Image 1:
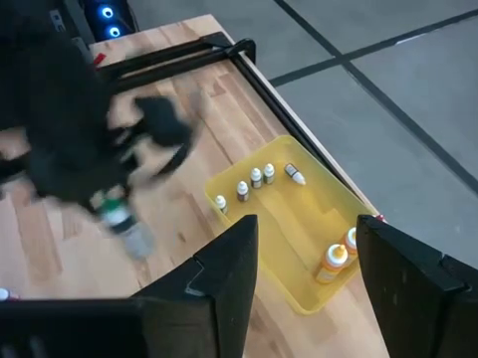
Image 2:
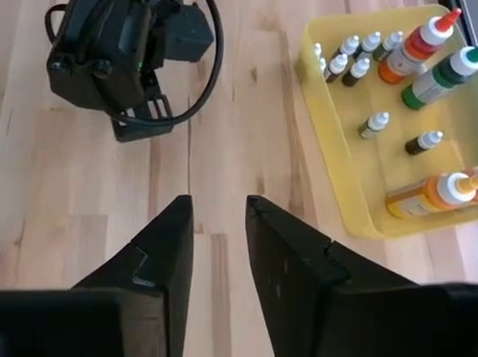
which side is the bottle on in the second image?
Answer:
right
